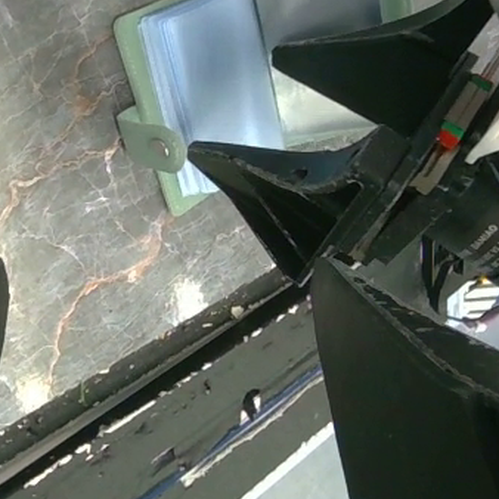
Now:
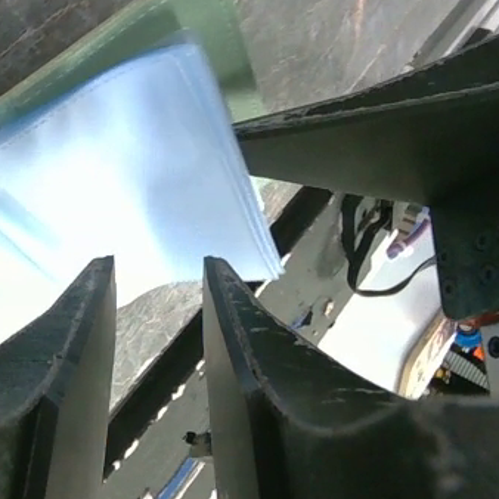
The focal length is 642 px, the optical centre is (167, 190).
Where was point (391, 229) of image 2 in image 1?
[465, 286]
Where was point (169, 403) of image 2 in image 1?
[285, 313]
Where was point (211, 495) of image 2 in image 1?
[301, 446]
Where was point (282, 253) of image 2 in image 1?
hidden
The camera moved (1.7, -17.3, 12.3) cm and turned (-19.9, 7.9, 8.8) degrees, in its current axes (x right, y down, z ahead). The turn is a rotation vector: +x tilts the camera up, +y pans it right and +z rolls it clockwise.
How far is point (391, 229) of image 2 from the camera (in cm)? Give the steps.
In image 1: (465, 286)
Lens distortion: small
With the camera's turn undone = (465, 286) rotated by (19.9, -7.9, -8.8) degrees = (361, 23)
Shift in y = 23 - 229 = -206 px
Pixels from centre = 23 - 190 = -167 px
Depth = (focal length * move down - pixels from centre * move ahead) / shift = (642 * (-17.3) - (-167) * 12.3) / (-206) = (-11106.6 - (-2054.1)) / (-206) = -9052.5 / (-206) = 43.9 cm
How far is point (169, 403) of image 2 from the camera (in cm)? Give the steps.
In image 1: (285, 313)
Lens distortion: small
With the camera's turn undone = (285, 313) rotated by (19.9, -7.9, -8.8) degrees = (194, 76)
Shift in y = 76 - 403 = -327 px
Pixels from centre = 76 - 190 = -114 px
Depth = (focal length * move down - pixels from centre * move ahead) / shift = (642 * (-17.3) - (-114) * 12.3) / (-327) = (-11106.6 - (-1402.2)) / (-327) = -9704.4 / (-327) = 29.7 cm
